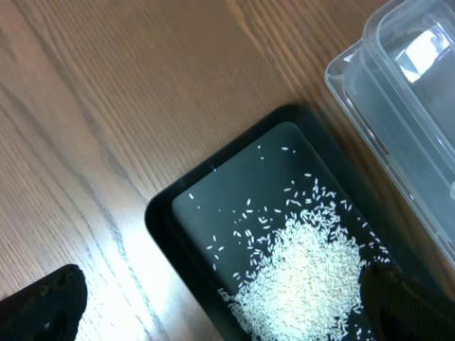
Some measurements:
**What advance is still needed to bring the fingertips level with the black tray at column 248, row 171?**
218 mm

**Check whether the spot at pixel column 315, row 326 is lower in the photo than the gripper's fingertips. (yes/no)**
yes

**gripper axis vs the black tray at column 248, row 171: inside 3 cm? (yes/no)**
no

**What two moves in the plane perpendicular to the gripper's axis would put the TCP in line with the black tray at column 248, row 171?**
right 30 mm and down 70 mm

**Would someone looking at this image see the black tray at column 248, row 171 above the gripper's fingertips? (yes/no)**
yes

